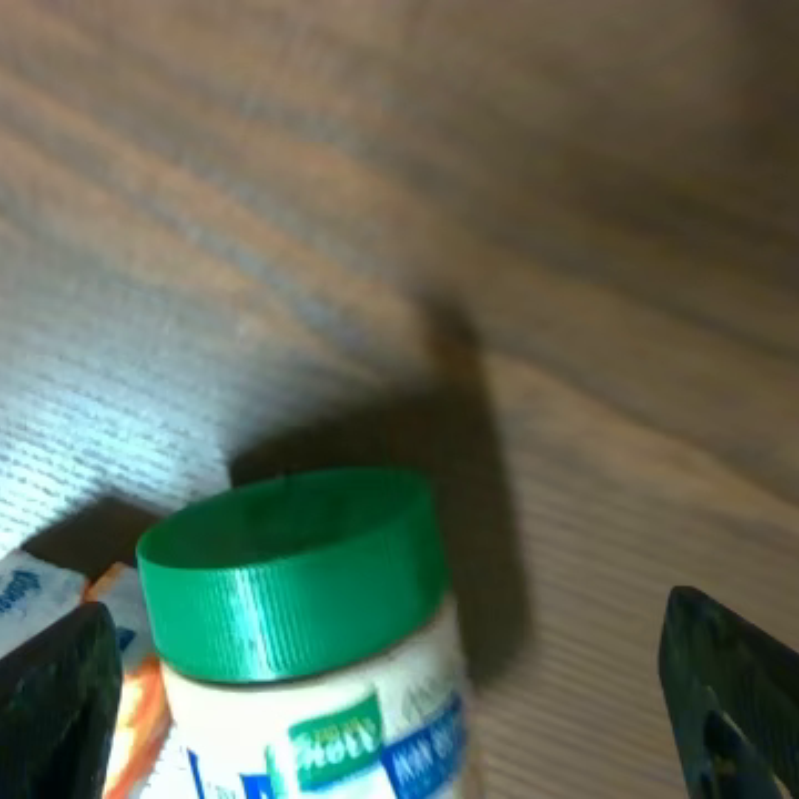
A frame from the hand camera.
1. Which direction should a lid resting on the green lid be shifted in the image to cover the small orange tissue packet located at <29, 591> instead, left or right? Return JSON.
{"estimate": "left"}
2. If the image were rotated by 180 degrees, would the green lid lie to the left or right of the small orange tissue packet located at <29, 591>? Return JSON.
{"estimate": "left"}
